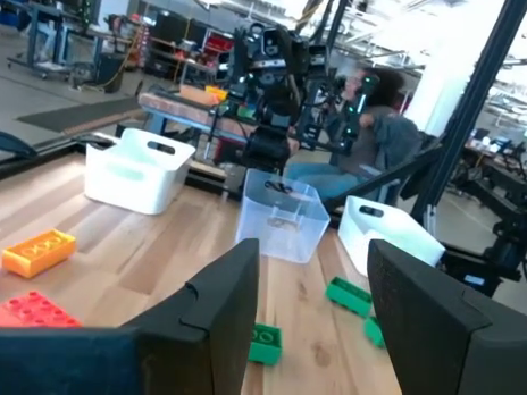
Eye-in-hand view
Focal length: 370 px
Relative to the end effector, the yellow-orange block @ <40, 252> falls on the left.
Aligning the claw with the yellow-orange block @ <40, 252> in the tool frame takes 27 cm left and 13 cm down.
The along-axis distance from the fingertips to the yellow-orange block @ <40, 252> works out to 24 cm.
